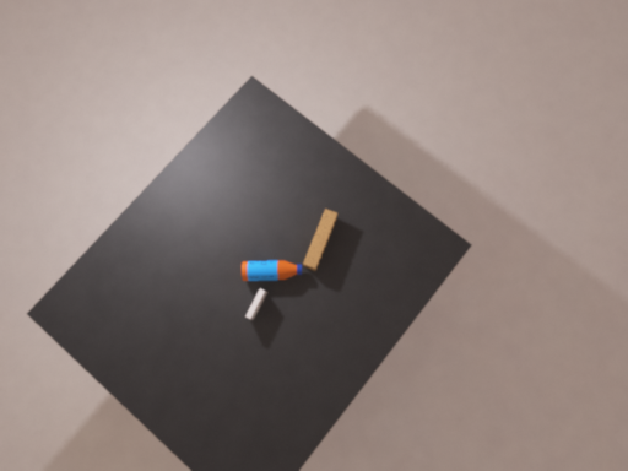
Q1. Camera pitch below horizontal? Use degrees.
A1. 79

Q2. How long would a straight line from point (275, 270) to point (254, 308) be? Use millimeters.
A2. 116

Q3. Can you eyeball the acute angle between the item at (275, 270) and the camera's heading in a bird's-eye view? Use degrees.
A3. 88

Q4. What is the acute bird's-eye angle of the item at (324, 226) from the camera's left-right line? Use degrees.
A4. 68

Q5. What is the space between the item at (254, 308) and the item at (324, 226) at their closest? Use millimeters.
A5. 127

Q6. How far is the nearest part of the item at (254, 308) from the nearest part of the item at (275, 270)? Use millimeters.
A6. 24

